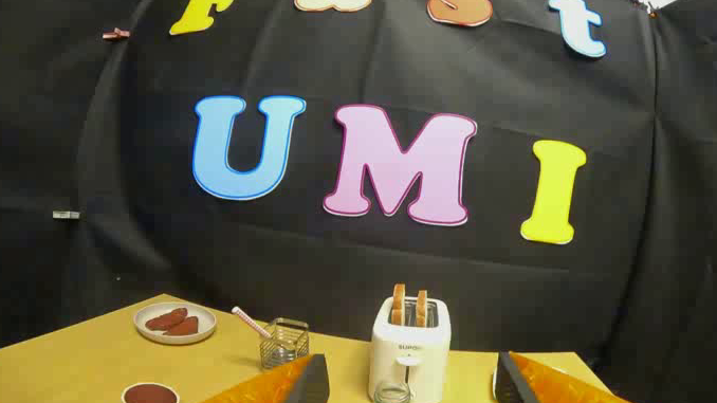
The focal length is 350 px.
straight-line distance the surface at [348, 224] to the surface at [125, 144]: 854 millimeters.
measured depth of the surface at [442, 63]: 827 millimeters.
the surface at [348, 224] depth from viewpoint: 827 millimeters.
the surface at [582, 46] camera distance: 780 millimeters.
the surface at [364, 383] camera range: 522 millimeters.
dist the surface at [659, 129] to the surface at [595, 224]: 422 millimeters.
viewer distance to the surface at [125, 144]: 980 millimeters.
